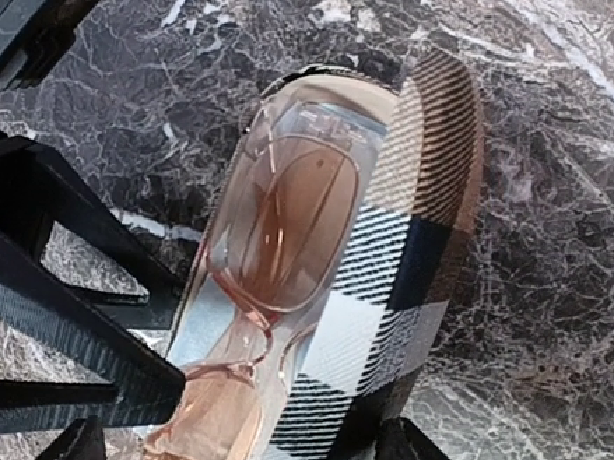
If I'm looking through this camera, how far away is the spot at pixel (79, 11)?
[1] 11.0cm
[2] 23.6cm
[1]

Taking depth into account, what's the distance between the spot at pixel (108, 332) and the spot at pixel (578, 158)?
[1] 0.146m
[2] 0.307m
[1]

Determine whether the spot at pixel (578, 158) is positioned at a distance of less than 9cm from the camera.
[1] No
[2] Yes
[1]

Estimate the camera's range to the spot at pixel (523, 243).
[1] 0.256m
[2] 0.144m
[2]

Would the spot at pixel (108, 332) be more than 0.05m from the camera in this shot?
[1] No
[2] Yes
[2]

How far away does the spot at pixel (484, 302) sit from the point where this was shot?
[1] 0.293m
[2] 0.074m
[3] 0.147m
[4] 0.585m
[3]

